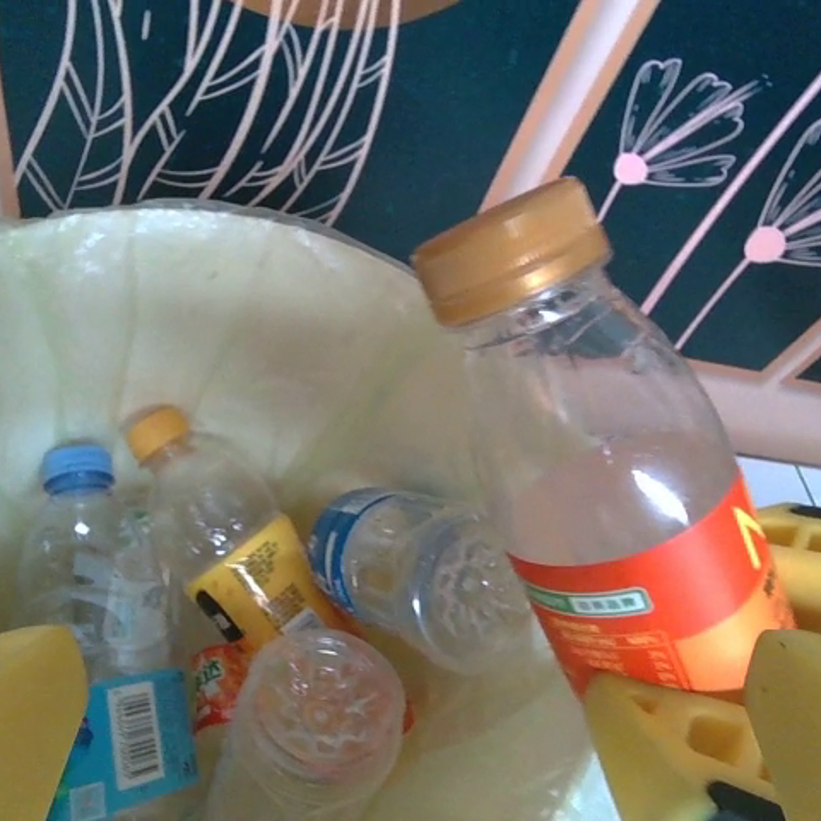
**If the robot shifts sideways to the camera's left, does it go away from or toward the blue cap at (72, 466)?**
toward

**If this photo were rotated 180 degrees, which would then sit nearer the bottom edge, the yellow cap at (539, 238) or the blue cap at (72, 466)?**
the yellow cap

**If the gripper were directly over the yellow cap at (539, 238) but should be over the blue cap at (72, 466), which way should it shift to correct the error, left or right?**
left

